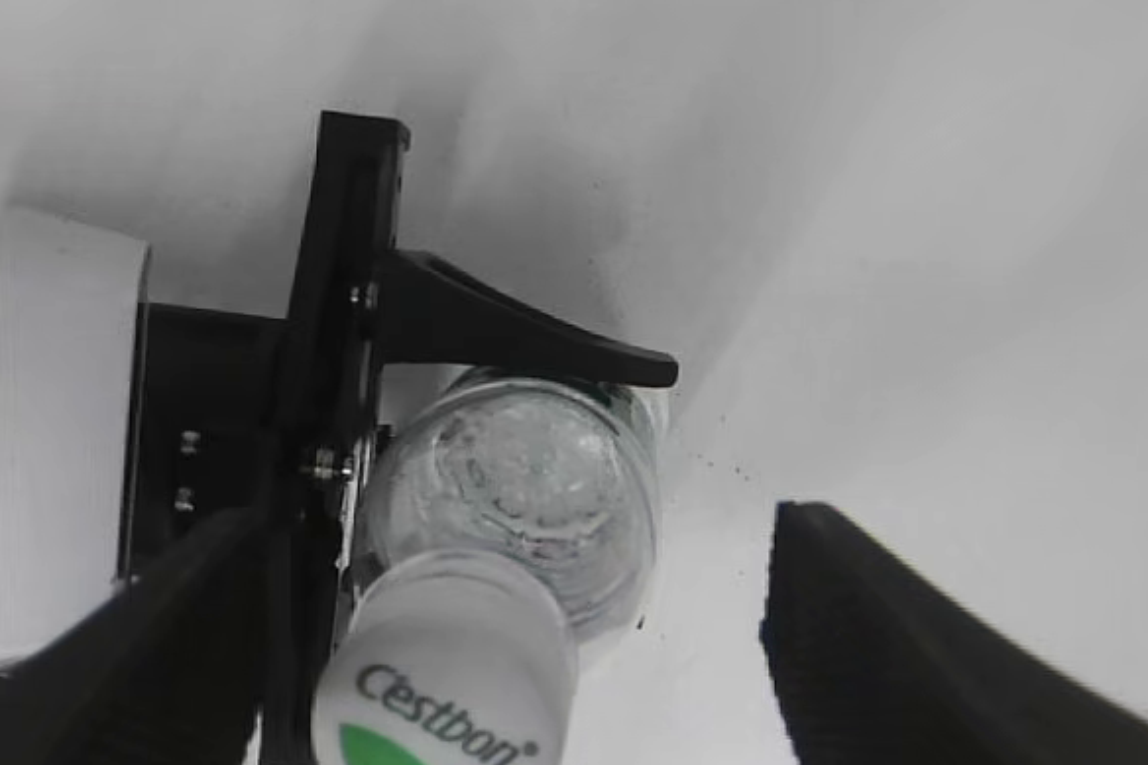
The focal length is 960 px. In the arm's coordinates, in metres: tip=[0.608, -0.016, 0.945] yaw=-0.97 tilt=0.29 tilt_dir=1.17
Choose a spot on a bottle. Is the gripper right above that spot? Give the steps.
Bottle: at (527, 492)
Going straight down, the gripper lands at: (568, 446)
Gap right in the picture: about -0.007 m
Gap up in the picture: about -0.009 m
Picture right, in the arm's axes = (cos(yaw), sin(yaw)) = (cos(-0.97), sin(-0.97)) = (0.565, -0.825)
Picture up, in the arm's axes = (-sin(yaw), cos(yaw)) = (0.825, 0.565)
Move = gap right * picture right + gap up * picture up = -0.007 * (0.565, -0.825) + (-0.009) * (0.825, 0.565) = (-0.011, 0.001) m
New position = tip + move = (0.608, -0.016) + (-0.011, 0.001) = (0.597, -0.015) m
Length of the move = sqrt((-0.011)^2 + 0.001^2) = 0.011 m
Lined up (within 0.02 m)? 0.011 < 0.02, so yes
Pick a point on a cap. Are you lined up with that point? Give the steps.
Cap: at (445, 724)
Going straight down, the gripper lands at: (568, 446)
Gap right in the picture: about -0.009 m
Gap up in the picture: about -0.016 m
Picture right, in the arm's axes = (cos(yaw), sin(yaw)) = (cos(-0.97), sin(-0.97)) = (0.565, -0.825)
Picture up, in the arm's axes = (-sin(yaw), cos(yaw)) = (0.825, 0.565)
Move = gap right * picture right + gap up * picture up = -0.009 * (0.565, -0.825) + (-0.016) * (0.825, 0.565) = (-0.018, -0.002) m
New position = tip + move = (0.608, -0.016) + (-0.018, -0.002) = (0.590, -0.018) m
Length of the move = sqrt((-0.018)^2 + (-0.002)^2) = 0.018 m
Lined up (within 0.02 m)? 0.018 < 0.02, so yes
